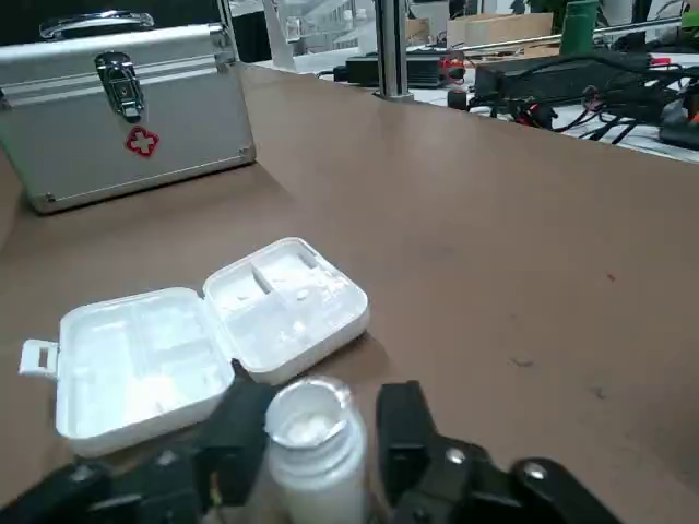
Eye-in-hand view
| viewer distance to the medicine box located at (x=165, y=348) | 22.9cm |
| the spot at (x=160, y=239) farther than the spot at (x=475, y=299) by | 11.7cm |
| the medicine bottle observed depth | 12.3cm |
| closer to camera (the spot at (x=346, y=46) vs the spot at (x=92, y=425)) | the spot at (x=92, y=425) |
